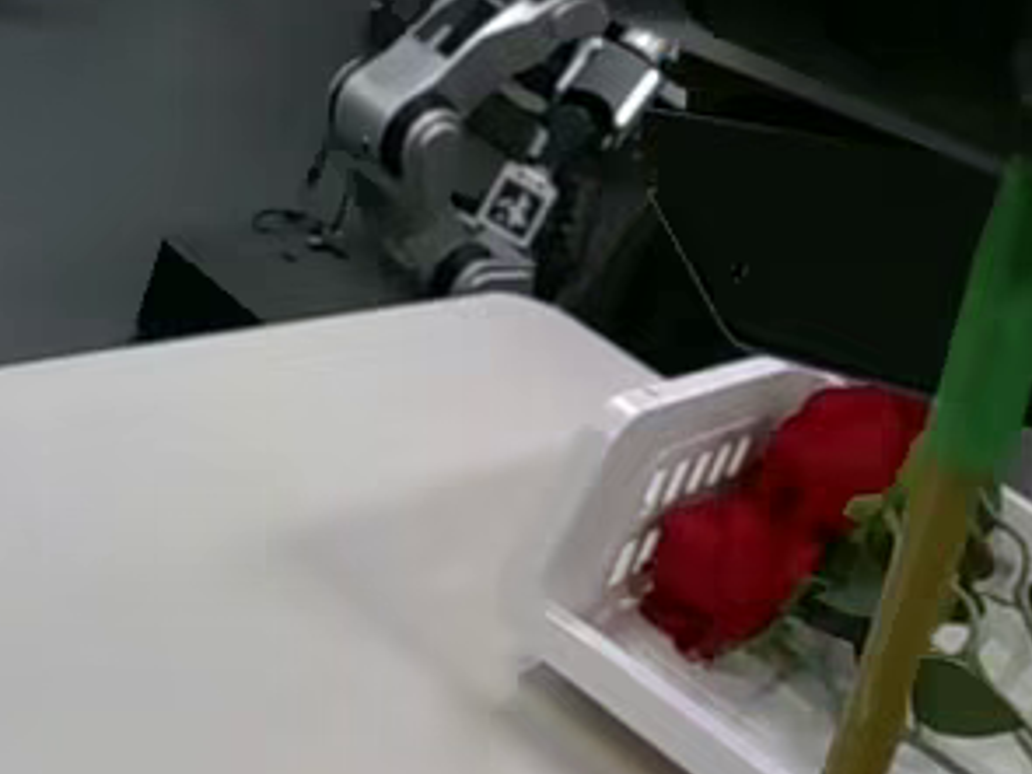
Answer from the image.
If the camera had to face the red flower seen at x=718, y=576 squarely, which way would it rotate, left or right?
right

To slide the red flower seen at x=718, y=576 away from the centre of the photo, which side of it should I push, left or right?
left

